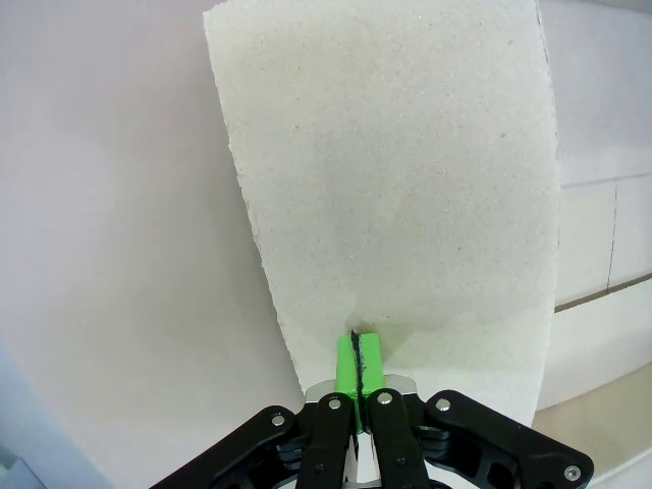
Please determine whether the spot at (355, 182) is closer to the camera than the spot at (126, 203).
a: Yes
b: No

a

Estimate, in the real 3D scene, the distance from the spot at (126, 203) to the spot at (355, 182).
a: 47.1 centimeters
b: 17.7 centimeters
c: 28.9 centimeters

b

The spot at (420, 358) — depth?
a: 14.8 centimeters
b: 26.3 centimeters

a

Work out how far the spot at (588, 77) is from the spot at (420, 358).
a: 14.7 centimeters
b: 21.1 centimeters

b

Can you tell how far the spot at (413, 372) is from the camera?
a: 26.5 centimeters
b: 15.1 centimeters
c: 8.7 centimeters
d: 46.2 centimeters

b

